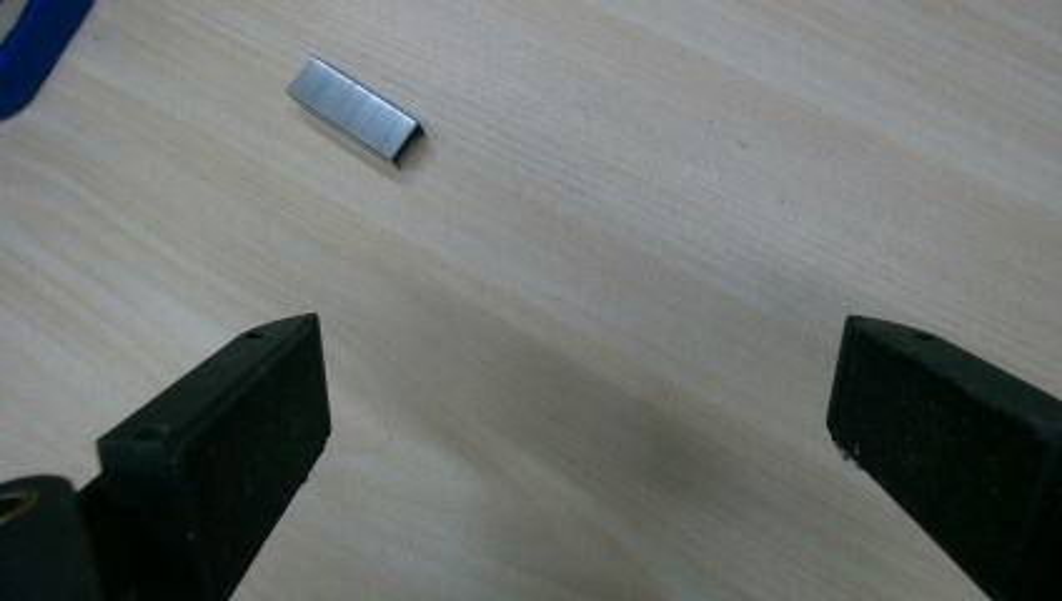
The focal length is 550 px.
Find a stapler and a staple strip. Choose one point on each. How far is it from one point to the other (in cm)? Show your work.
Stapler: pixel (31, 48), depth ≈ 15.1 cm
Staple strip: pixel (356, 111), depth ≈ 14.1 cm
Offset in the image plane ≈ 9.6 cm
Depth offset = 15.1 - 14.1 = 1.0 cm
Straight-line distance = √(offset in the image plane² + depth offset²) = √(9.6² + 1.0²) = 9.7 cm
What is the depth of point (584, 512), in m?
0.131
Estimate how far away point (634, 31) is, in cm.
14.6
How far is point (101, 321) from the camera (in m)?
0.146
